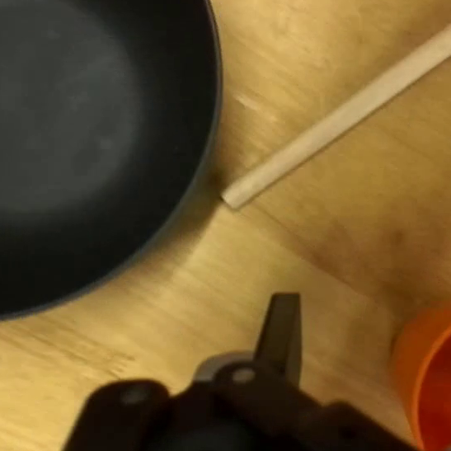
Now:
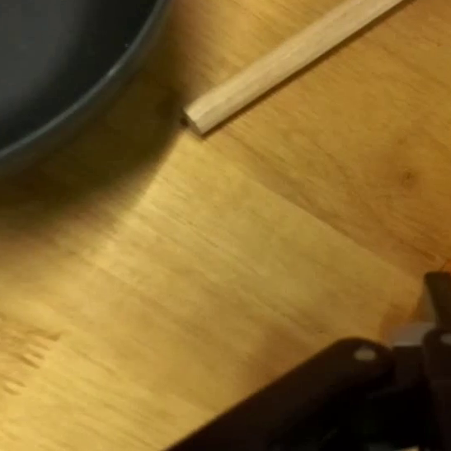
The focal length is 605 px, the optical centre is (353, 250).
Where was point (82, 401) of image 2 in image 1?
hidden
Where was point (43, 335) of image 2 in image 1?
[123, 357]
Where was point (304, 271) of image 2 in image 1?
[311, 311]
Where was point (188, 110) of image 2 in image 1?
[225, 194]
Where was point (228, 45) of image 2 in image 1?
[256, 134]
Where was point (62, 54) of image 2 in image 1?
[128, 149]
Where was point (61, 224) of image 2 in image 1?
[133, 277]
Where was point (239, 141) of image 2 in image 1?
[263, 211]
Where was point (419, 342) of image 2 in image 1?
on the gripper
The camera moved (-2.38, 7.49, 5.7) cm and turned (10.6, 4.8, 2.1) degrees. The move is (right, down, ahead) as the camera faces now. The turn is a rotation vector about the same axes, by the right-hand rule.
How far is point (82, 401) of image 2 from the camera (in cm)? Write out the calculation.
Same point in image 1: hidden, so can't triangulate
Depth by eye: about 19.7 cm
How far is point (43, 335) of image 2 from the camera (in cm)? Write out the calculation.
Same point in image 1: (123, 357)
Lens distortion: small
Without the rotation = (123, 357) rotated by (-10.6, -4.8, -2.1) degrees = (55, 495)
Disparity in y = 495 - 335 = 160 px
Pixels from centre = 495 - 250 = 245 px
Depth = (focal length * move down - pixels from centre * move ahead) / disparity = (605 * 7.49 - 245 * 5.7) / 160 = (4531.45 - 1396.5) / 160 = 3134.95 / 160 = 19.6 cm
